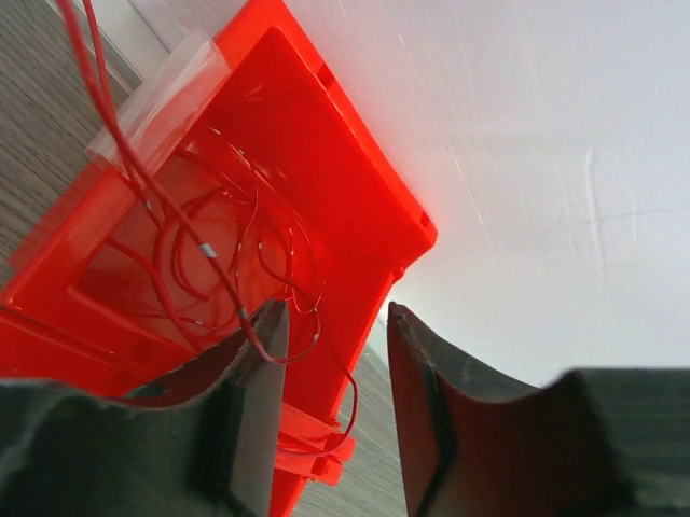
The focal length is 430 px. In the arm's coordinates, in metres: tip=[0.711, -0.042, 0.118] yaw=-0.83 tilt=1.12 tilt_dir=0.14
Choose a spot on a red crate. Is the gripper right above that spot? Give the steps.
Red crate: pixel (78, 291)
Where the gripper would land: (197, 292)
Error right in the picture ~ -0.076 m
Error up in the picture ~ 0.013 m
Picture right, in the arm's axes = (cos(yaw), sin(yaw)) = (cos(-0.83), sin(-0.83)) = (0.675, -0.738)
Picture up, in the arm's axes = (-sin(yaw), cos(yaw)) = (0.738, 0.675)
Move = error right * picture right + error up * picture up = -0.076 * (0.675, -0.738) + 0.013 * (0.738, 0.675) = (-0.042, 0.065) m
New position = tip + move = (0.711, -0.042) + (-0.042, 0.065) = (0.669, 0.023) m
Length of the move = sqrt((-0.042)**2 + 0.065**2) = 0.077 m
Lined up (within 0.02 m)? 0.077 >= 0.02, so no
